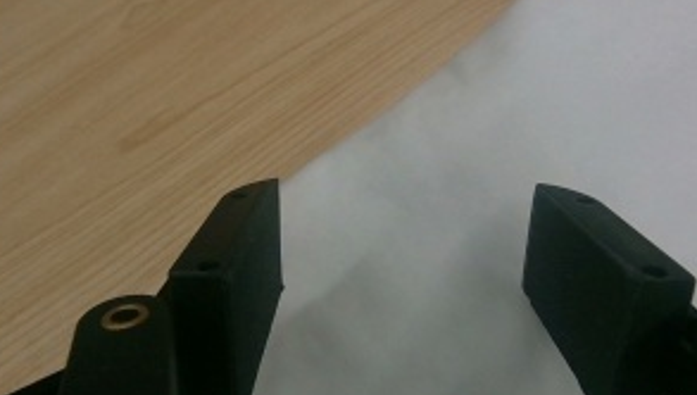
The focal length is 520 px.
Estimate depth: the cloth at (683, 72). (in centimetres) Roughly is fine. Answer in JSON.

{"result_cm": 15}

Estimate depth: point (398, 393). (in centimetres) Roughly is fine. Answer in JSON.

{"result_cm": 12}

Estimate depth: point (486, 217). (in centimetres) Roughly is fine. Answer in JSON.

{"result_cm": 14}

